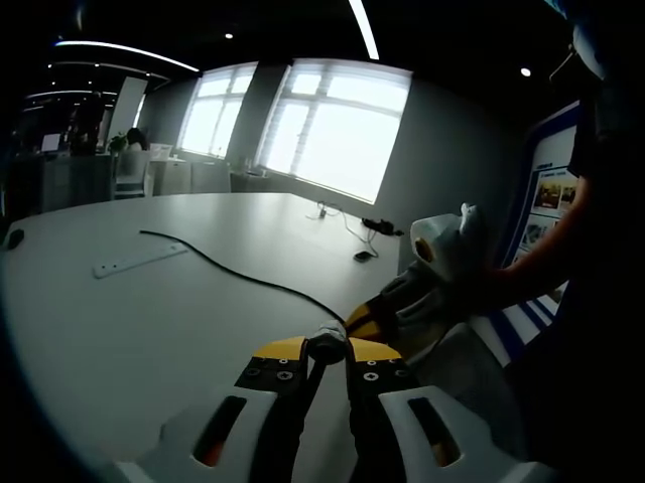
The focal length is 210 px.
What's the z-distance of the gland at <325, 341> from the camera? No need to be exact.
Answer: 0.1 m
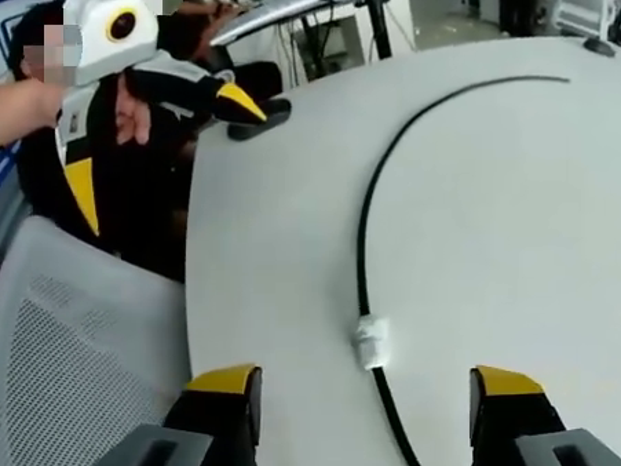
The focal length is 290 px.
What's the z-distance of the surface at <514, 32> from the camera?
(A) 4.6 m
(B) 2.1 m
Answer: (B)
